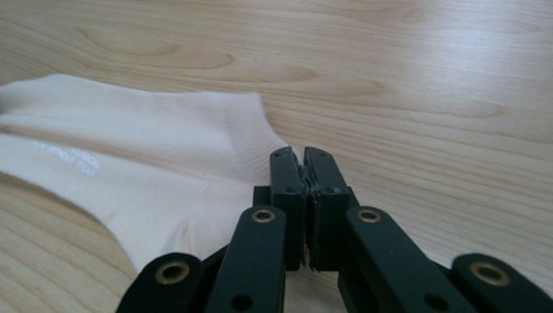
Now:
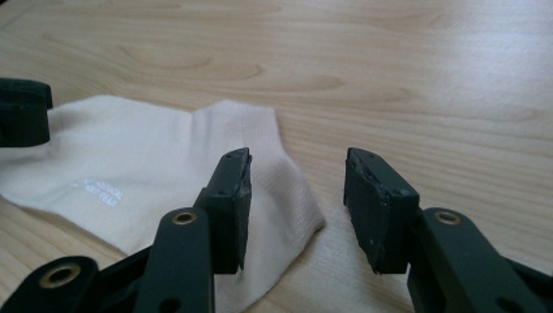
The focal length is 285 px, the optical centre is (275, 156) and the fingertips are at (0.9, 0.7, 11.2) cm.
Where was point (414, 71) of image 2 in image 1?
[387, 64]
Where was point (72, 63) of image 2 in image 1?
[23, 44]
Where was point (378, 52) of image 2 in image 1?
[352, 45]
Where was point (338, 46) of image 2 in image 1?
[312, 36]
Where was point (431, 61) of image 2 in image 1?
[403, 56]
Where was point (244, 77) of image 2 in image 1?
[214, 66]
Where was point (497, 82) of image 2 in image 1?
[465, 79]
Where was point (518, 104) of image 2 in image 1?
[484, 101]
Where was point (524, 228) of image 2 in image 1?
[487, 223]
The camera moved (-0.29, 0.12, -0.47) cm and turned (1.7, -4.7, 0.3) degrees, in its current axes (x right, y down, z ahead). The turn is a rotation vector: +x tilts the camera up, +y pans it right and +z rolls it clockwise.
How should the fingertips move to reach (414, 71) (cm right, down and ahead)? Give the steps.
In image 1: (387, 64)
Lens distortion: small
Without the rotation = (387, 64) rotated by (-1.7, 4.7, -0.3) degrees = (413, 69)
Disparity in y = 69 - 71 = -2 px, too small to triangulate
Estimated depth ≈ 14.4 cm
Right of the camera = (x - centre x) · depth / focal length = (414 - 275) · 14.4 / 285 = 7.0 cm
Down from the camera = (y - centre y) · depth / focal length = (71 - 156) · 14.4 / 285 = -4.3 cm
Offset = (right, down, depth) - fingertips = (7.0, -4.3, 14.4) - (0.9, 0.7, 11.2) = (6.1, -5.0, 3.2) cm
Between the fingers? no
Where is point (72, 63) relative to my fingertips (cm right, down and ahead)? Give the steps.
In image 1: (23, 44)
Lens distortion: small
Without the rotation = (23, 44) rotated by (-1.7, 4.7, -0.3) degrees = (64, 62)
Disparity in x = 64 - 72 = -8 px, too small to triangulate
Estimated depth ≈ 23.5 cm
Right of the camera ≈ -17.0 cm
Down from the camera ≈ -7.8 cm
Offset = (right, down, depth) - fingertips = (-17.0, -7.8, 23.5) - (0.9, 0.7, 11.2) = (-17.9, -8.5, 12.3) cm
Between the fingers? no
